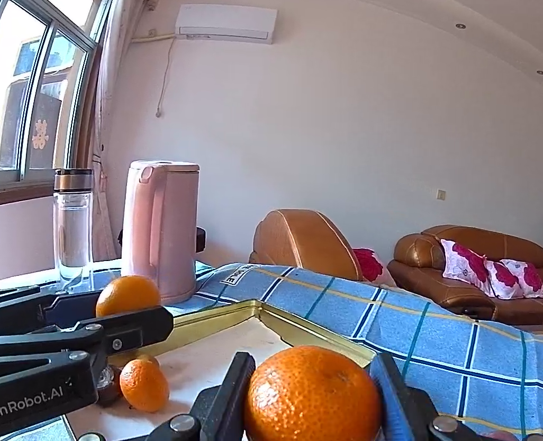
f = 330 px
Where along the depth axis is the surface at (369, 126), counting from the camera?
In camera coordinates, the surface at (369, 126) has a depth of 2.560 m.

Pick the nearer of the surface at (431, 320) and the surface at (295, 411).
Looking at the surface at (431, 320) and the surface at (295, 411), what sits nearer the lens is the surface at (295, 411).

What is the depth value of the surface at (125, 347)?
The camera depth at the surface at (125, 347) is 0.129 m.

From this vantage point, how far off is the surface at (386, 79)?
Along the camera's viewing axis, the surface at (386, 79) is 2.519 m out.

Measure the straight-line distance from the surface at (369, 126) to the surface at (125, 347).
The distance separating the surface at (369, 126) and the surface at (125, 347) is roughly 2.717 m.

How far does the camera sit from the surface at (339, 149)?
The camera is separated from the surface at (339, 149) by 2.565 m.

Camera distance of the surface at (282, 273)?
The surface at (282, 273) is at a depth of 0.526 m.

